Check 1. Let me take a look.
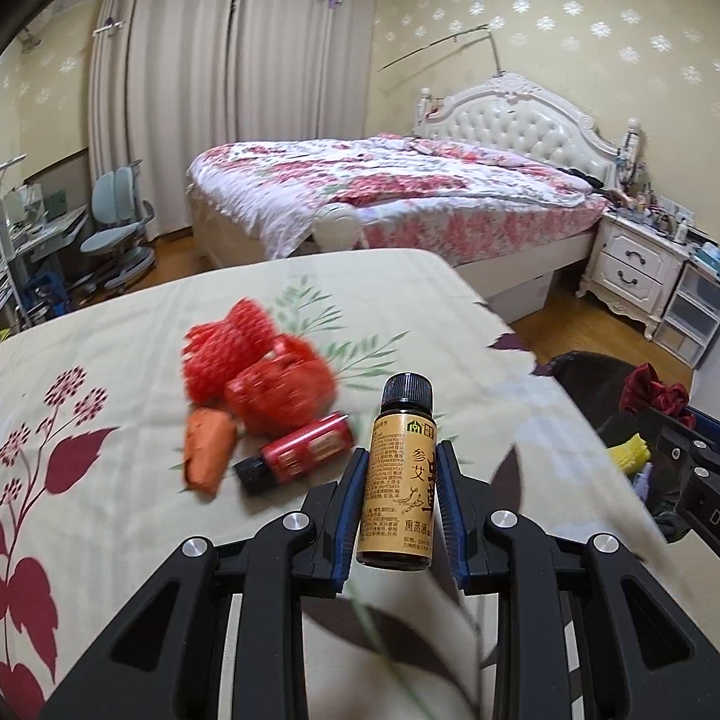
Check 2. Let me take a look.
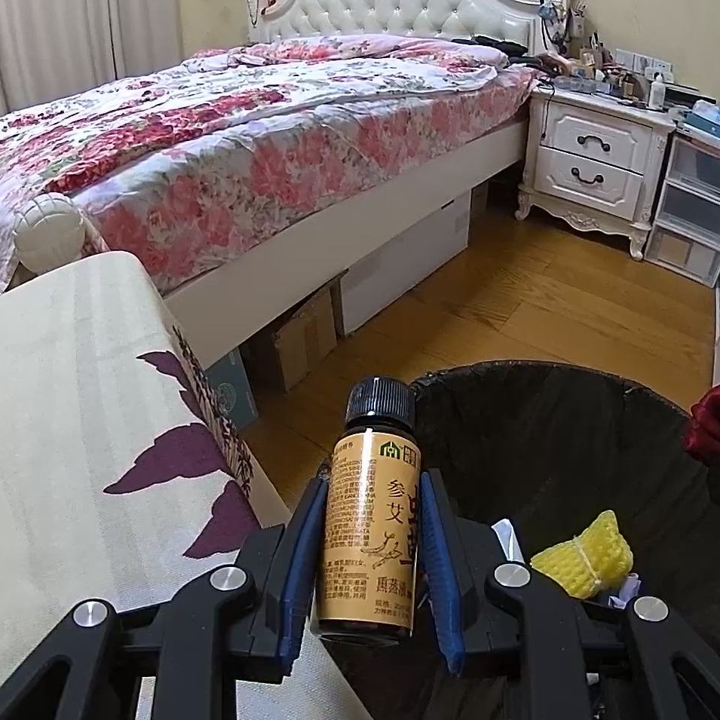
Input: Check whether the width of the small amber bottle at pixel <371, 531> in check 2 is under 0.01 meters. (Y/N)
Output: N
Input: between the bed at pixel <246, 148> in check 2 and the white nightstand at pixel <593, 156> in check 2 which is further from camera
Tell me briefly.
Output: The white nightstand is the farther one.
